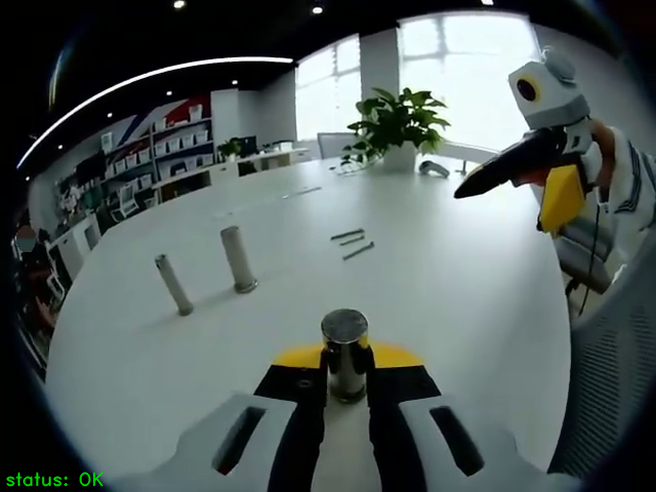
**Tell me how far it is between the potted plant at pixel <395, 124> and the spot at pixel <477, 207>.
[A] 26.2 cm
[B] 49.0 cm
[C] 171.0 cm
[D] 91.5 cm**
[B]

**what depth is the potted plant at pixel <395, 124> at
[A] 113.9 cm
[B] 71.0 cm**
[B]

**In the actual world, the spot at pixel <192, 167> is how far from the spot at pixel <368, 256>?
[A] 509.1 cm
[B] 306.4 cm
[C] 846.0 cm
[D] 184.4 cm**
[A]

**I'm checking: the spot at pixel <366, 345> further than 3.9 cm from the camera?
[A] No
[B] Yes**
[B]

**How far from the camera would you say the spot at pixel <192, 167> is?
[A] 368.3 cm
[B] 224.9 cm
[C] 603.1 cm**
[A]

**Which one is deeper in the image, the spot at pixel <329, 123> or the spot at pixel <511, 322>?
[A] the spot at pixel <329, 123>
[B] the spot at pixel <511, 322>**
[A]

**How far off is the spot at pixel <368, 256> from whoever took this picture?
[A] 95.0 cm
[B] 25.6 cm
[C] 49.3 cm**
[B]

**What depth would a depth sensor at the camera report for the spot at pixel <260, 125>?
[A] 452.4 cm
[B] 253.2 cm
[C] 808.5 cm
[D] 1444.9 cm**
[A]

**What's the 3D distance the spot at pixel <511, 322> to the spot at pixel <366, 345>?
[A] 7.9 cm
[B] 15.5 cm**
[B]

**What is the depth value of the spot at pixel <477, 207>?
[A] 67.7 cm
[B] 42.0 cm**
[B]

